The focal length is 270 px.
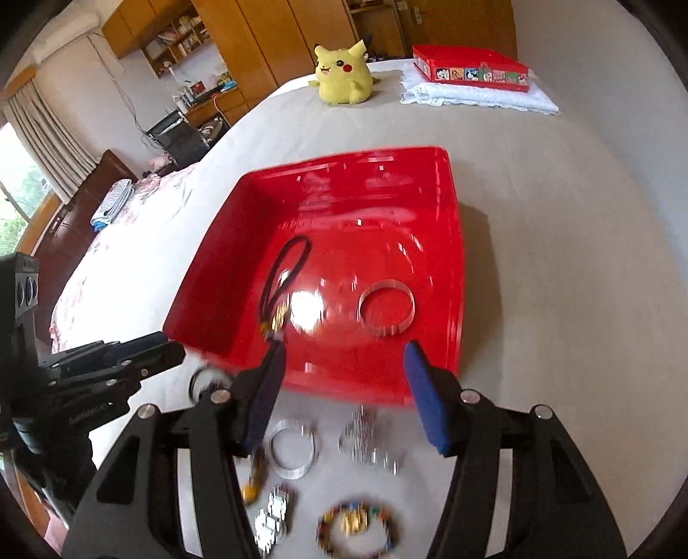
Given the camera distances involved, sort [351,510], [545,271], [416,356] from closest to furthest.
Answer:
[416,356] < [351,510] < [545,271]

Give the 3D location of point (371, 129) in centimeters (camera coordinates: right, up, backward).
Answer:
(4.6, 27.2, -41.1)

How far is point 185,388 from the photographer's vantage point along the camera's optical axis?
0.797 ft

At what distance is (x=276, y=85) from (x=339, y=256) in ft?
7.19

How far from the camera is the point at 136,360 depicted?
0.393 feet

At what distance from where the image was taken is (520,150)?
0.969ft

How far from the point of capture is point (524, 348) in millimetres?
174

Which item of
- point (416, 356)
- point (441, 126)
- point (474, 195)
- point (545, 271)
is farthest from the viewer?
point (441, 126)

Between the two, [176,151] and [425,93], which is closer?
[425,93]

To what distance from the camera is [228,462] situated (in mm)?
51

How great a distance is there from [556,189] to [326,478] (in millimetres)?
403

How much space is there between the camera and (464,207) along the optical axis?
265 millimetres

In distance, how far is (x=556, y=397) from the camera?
0.14m

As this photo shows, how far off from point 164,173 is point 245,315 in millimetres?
2524

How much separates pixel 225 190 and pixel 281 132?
195 mm

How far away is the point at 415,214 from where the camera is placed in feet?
0.91

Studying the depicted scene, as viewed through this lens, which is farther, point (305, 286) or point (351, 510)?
point (305, 286)

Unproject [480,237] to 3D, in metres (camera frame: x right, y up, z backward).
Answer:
(0.136, 0.046, -0.239)

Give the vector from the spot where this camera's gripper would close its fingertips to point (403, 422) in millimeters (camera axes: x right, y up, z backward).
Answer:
(43, -69, -47)

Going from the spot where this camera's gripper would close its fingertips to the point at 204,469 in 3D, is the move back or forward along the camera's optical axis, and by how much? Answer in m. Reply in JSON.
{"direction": "back", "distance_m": 0.083}

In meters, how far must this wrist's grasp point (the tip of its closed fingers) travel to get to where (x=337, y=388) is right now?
0.03

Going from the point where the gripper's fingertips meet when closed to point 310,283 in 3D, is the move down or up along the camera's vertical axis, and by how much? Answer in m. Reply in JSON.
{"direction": "up", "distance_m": 0.036}

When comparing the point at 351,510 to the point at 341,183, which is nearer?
the point at 351,510

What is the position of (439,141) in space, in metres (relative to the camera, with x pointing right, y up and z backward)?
(0.144, 0.216, -0.344)

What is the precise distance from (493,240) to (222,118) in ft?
8.72

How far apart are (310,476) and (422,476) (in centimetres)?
8.8

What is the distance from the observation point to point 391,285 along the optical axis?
23.9 cm
